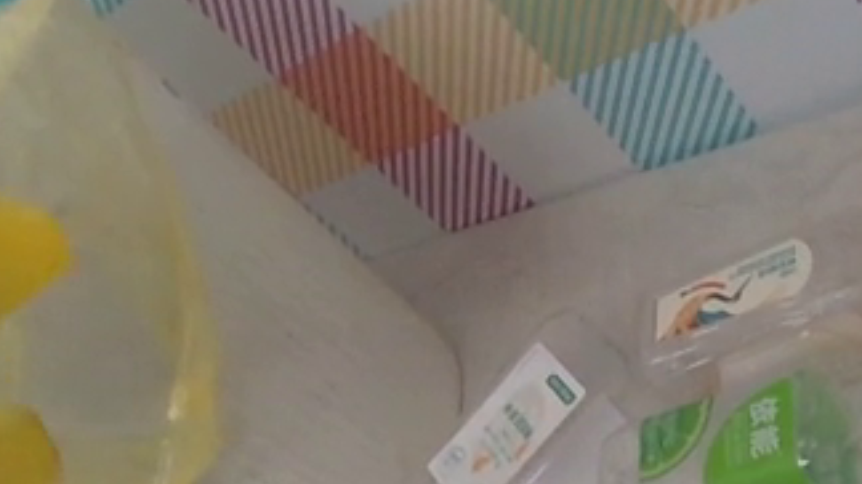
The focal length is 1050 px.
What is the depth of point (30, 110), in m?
0.43
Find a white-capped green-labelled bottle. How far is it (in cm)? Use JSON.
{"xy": [828, 296], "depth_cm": 43.0}
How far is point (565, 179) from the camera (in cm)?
68.3
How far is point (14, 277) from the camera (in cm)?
25.8
